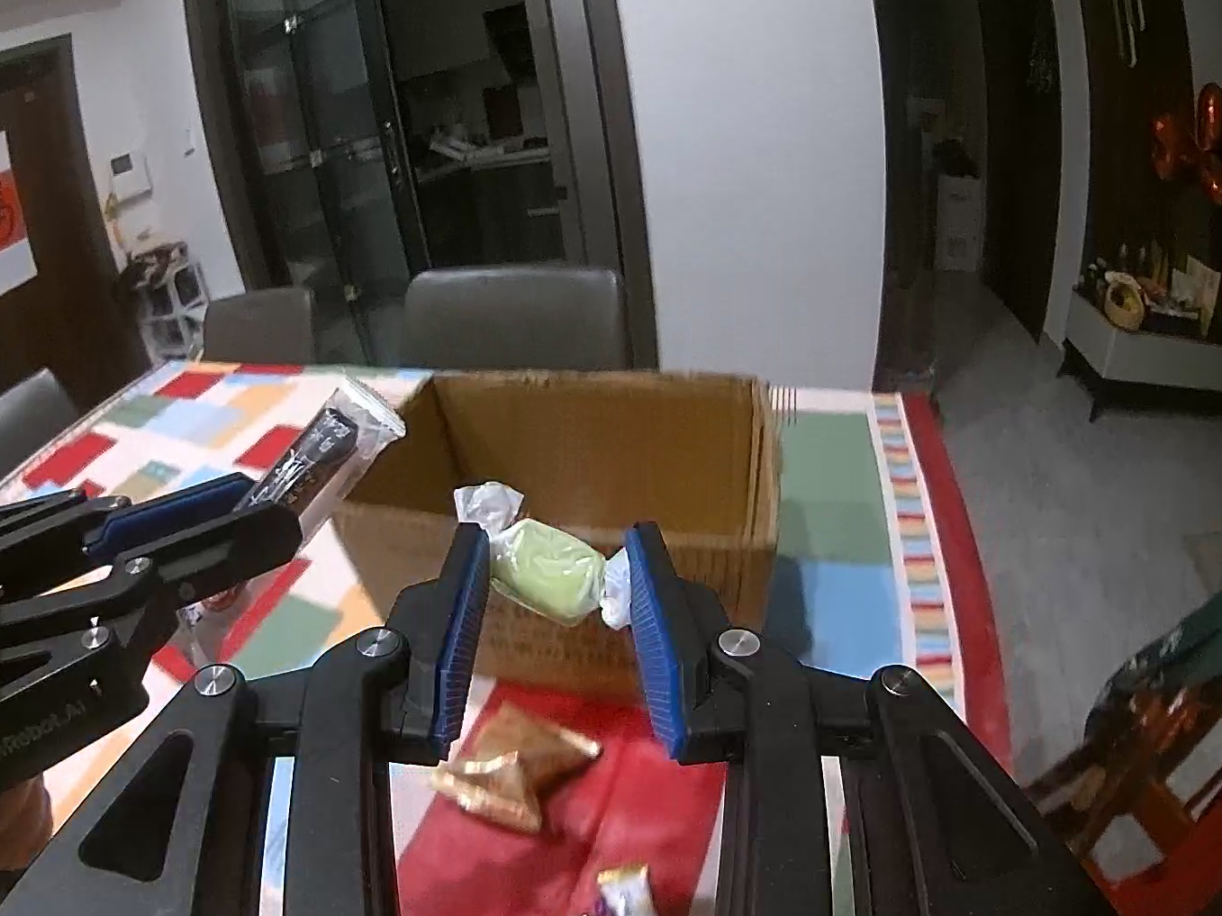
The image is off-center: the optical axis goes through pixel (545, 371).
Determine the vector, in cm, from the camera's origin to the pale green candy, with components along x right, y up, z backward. [-0.2, -3.8, -11.4]
